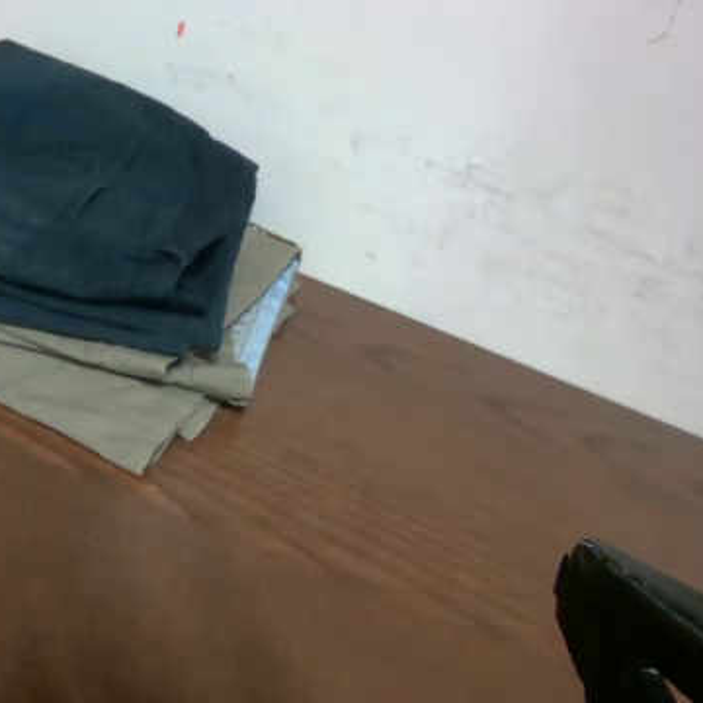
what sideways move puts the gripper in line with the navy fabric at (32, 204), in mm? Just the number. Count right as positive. -148
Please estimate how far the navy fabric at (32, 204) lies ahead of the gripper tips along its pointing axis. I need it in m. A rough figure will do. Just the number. 0.34
